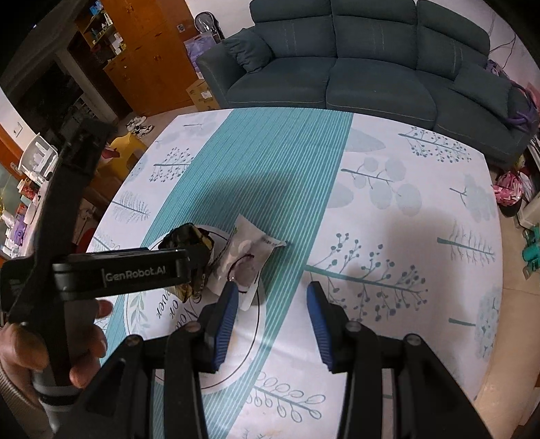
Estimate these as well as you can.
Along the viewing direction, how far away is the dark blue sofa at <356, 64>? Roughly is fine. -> 0.97 m, roughly.
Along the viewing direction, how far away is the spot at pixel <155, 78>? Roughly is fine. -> 1.67 m, roughly.
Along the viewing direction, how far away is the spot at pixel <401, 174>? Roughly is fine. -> 0.22 m, roughly.
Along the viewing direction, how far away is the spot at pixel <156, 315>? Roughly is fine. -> 0.21 m, roughly.
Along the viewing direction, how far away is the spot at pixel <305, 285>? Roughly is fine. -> 0.19 m, roughly.
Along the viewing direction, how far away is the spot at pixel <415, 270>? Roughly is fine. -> 0.16 m, roughly.
